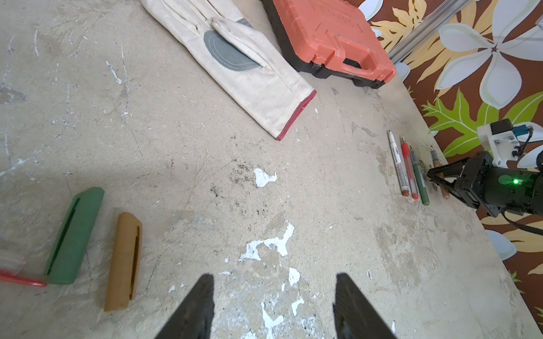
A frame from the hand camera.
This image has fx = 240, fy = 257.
From the viewpoint of this photo, the spot at pixel column 243, row 32 is 31.1 centimetres away.
Judging by eye, the spot at pixel column 18, row 278 is 14.2 centimetres from the camera.
Comparing the spot at pixel column 492, row 258 and the spot at pixel column 67, row 101, the more distant object is the spot at pixel column 492, row 258.
Depth comparison of the spot at pixel column 377, row 176 and the spot at pixel column 379, row 129: the farther is the spot at pixel column 379, row 129.
From the viewpoint of this photo, the spot at pixel column 163, row 334 is 6.8 centimetres away.
Taking depth into account, the spot at pixel column 377, row 176 and the spot at pixel column 492, row 258 are 33.8 centimetres apart.
A string stretched from the spot at pixel column 67, row 101 to the spot at pixel column 379, row 129 would measure 46.3 centimetres.
